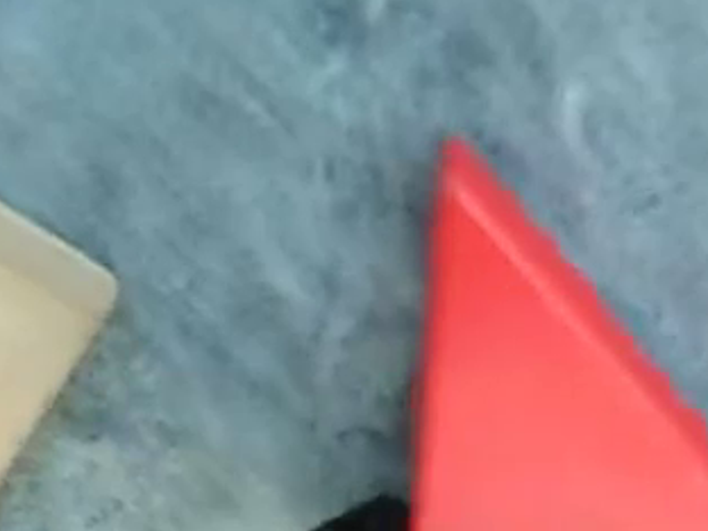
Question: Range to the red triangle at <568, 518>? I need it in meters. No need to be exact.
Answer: 0.10

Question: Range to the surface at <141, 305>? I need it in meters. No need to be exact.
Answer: 0.11

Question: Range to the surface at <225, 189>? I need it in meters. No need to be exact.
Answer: 0.10

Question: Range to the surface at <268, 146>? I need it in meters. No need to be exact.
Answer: 0.10

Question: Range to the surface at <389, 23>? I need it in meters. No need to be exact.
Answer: 0.09

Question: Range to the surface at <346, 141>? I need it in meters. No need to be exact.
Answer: 0.10

